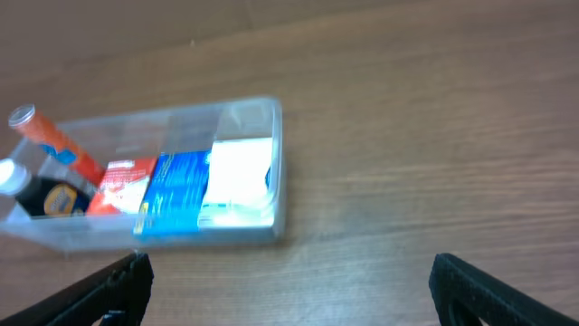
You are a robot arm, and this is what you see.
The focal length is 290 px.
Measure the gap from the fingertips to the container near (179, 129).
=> 29.8 centimeters.
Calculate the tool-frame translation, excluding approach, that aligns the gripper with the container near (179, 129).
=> Left: 13.1 centimeters; down: 4.0 centimeters.
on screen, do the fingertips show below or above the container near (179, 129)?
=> Below.
